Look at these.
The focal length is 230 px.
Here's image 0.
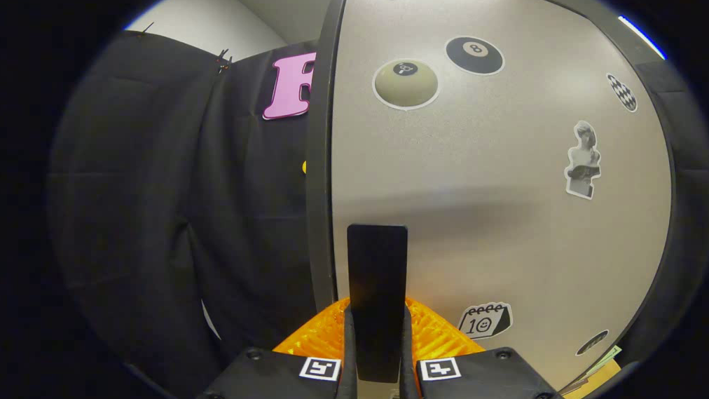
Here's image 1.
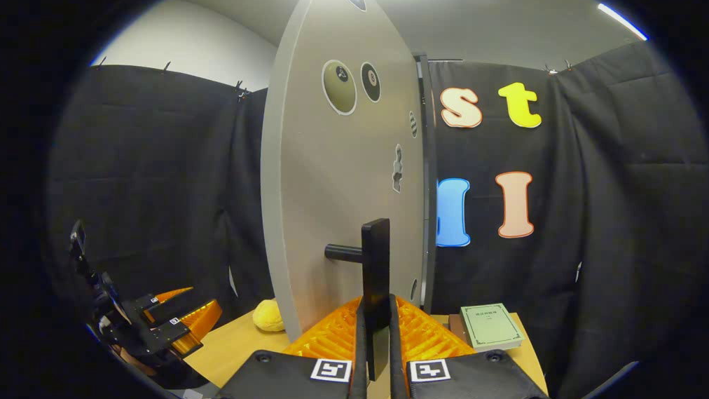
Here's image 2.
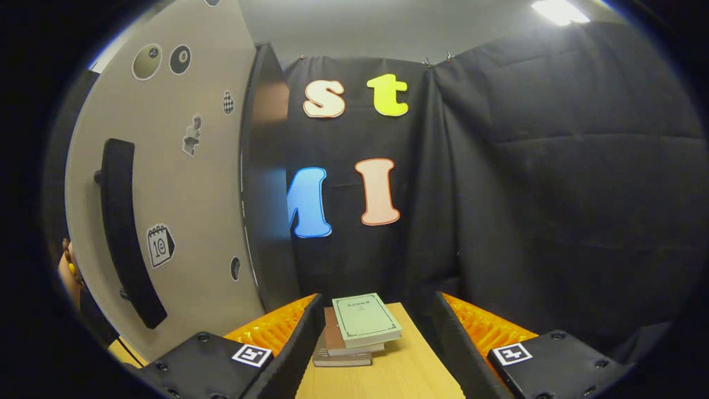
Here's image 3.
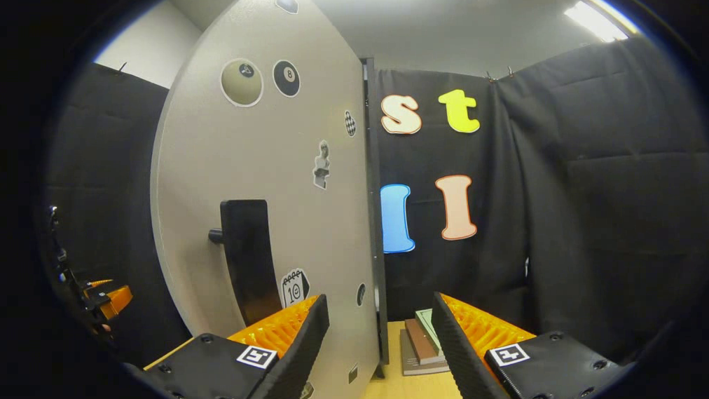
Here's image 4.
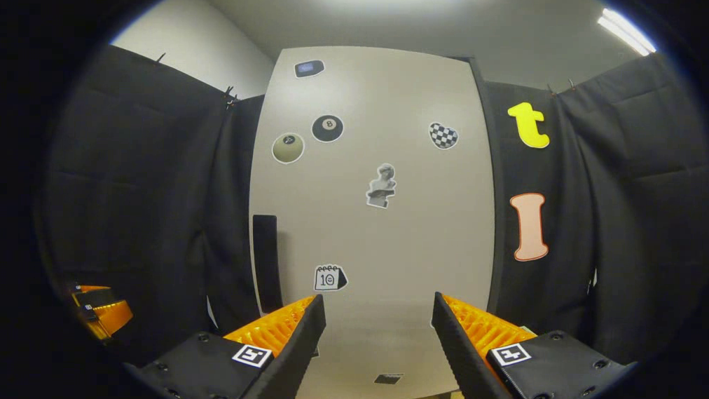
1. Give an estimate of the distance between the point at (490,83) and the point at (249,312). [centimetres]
approx 156.2 centimetres
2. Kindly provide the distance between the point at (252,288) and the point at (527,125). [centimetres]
Approximately 136.9 centimetres.
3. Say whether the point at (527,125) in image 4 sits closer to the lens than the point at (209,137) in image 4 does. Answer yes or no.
yes
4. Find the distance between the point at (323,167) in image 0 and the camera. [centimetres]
Looks like 15.5 centimetres.
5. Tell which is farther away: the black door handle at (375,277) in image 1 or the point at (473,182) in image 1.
The farther one is the point at (473,182) in image 1.
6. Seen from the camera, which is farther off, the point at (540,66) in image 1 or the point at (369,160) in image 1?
I'd go with the point at (540,66) in image 1.
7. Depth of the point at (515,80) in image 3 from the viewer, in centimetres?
It's roughly 69.0 centimetres from the lens.
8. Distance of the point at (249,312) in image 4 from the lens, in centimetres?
75.7 centimetres or so.
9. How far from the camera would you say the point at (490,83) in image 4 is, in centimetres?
Around 76.5 centimetres.
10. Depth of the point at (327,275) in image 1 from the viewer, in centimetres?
The camera is 11.6 centimetres from the point at (327,275) in image 1.
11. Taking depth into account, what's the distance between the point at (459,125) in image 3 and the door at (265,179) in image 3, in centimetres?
approx 89.3 centimetres
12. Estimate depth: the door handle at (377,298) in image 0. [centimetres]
10.2 centimetres or so.
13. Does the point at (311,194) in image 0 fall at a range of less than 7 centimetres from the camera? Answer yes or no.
no
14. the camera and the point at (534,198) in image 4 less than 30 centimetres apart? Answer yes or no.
no
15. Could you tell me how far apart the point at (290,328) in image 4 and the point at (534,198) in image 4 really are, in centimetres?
It's about 90.0 centimetres.
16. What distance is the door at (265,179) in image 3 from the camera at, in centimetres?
Maybe 17.7 centimetres.
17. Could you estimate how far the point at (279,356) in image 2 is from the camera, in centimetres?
6.8 centimetres or so.
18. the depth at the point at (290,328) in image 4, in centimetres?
Its depth is about 10.2 centimetres.
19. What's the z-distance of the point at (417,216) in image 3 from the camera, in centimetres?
Its depth is about 79.8 centimetres.
